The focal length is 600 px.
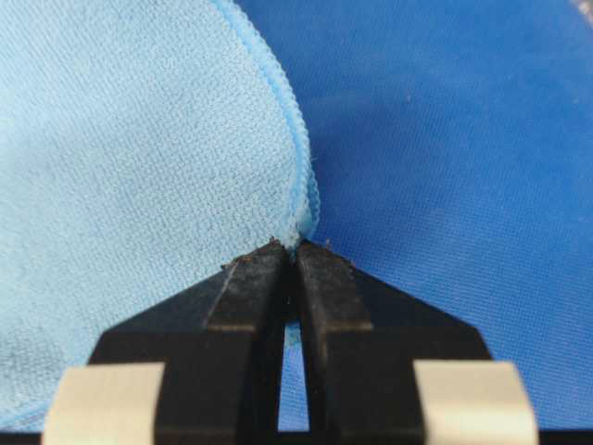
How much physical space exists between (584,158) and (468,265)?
6.0cm

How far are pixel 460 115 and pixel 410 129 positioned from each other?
1.9 centimetres

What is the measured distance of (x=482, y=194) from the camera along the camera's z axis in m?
0.217

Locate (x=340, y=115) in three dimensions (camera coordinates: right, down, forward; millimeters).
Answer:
(17, -42, 218)

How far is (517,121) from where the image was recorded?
222 millimetres

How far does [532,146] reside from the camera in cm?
22.1

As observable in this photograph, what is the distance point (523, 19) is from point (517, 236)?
0.274 ft

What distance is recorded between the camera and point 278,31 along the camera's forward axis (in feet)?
0.723

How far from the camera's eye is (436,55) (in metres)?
0.224

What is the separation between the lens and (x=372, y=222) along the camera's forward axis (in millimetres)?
213

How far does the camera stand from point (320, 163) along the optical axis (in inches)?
8.45

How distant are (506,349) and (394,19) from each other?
0.415 feet

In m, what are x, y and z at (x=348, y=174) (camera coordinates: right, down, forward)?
(0.020, -0.020, 0.215)

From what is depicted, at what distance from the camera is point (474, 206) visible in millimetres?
216
